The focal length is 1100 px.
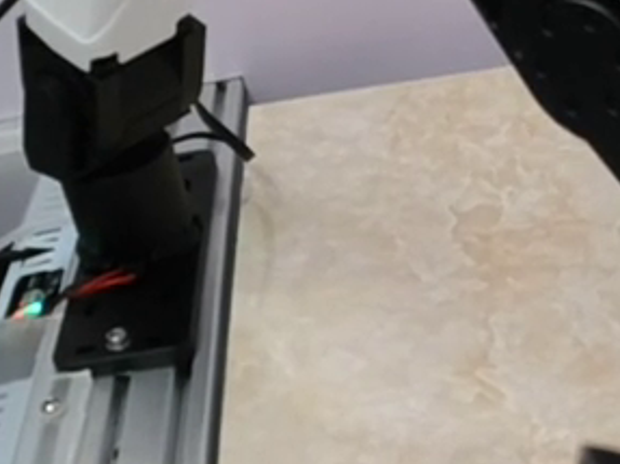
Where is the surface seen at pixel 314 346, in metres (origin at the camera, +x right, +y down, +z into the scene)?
(0.002, 0.054, 0.518)

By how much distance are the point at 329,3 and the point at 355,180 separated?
17.9 cm

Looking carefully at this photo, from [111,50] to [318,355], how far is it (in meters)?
0.168

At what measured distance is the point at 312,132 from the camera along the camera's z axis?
70.5 centimetres

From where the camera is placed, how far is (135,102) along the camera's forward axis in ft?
1.726

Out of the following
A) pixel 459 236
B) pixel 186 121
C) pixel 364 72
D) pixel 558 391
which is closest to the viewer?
pixel 558 391

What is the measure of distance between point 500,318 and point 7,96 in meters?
0.445

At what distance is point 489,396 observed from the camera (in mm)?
465

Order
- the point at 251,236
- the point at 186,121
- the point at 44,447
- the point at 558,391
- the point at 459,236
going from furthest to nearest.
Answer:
the point at 186,121
the point at 251,236
the point at 459,236
the point at 44,447
the point at 558,391

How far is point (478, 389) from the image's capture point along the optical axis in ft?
1.544

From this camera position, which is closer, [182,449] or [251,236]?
[182,449]

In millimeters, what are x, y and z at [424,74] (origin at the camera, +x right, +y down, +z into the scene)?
(82, -115, 795)

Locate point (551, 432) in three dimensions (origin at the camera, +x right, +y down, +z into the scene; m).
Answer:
(0.099, 0.082, 0.439)

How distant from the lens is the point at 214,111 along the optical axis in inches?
29.96

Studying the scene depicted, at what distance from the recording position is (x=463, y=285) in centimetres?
53.6

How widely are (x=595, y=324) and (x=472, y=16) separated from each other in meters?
0.341

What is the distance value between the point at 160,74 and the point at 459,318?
183 mm

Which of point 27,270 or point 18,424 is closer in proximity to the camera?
point 18,424

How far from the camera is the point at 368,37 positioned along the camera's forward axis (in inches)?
30.70

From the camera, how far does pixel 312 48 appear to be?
0.785 metres

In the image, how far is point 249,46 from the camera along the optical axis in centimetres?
78.4

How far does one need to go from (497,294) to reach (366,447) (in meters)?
0.116
